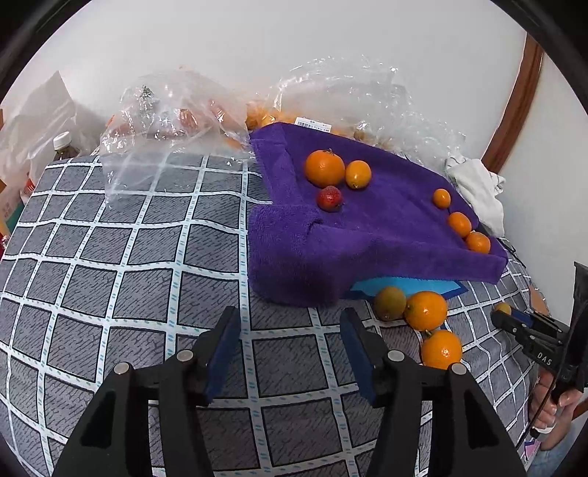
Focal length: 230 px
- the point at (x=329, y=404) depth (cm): 9.9
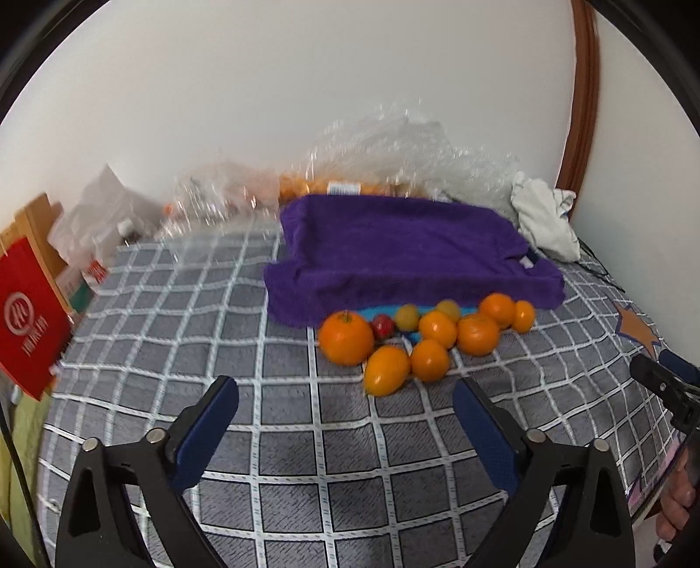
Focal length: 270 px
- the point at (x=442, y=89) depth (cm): 39.5
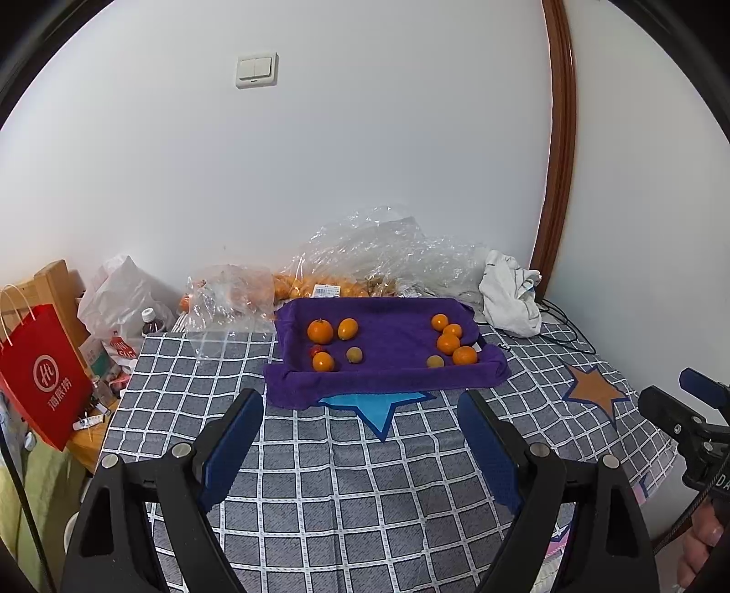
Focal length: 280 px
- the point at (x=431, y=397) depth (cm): 38.5
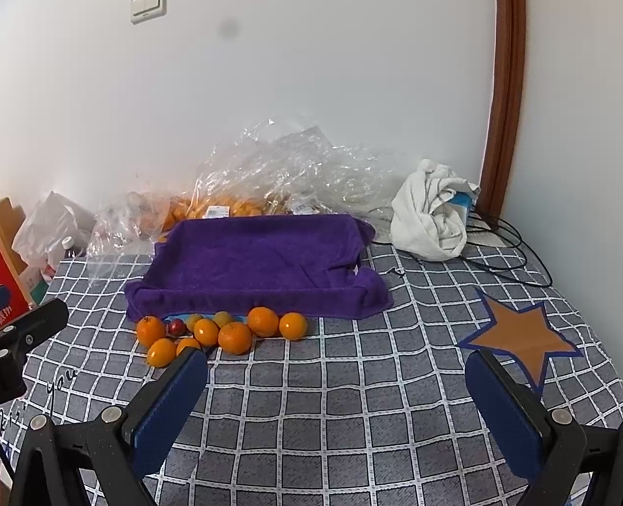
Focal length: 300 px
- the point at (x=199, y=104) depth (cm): 57.4
